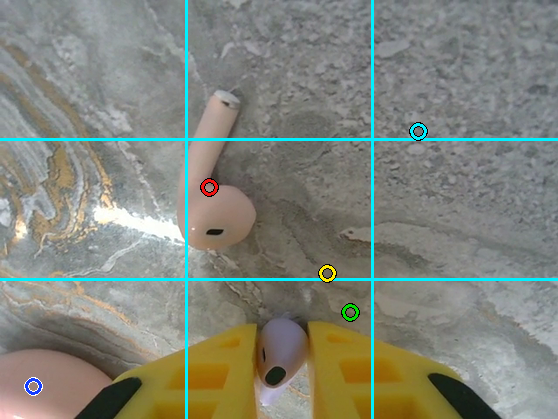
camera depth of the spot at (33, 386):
0.090 m.
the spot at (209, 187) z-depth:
0.070 m.
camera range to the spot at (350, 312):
0.089 m.
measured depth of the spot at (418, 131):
0.069 m.
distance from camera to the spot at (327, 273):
0.084 m.
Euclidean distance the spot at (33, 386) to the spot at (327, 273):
0.084 m.
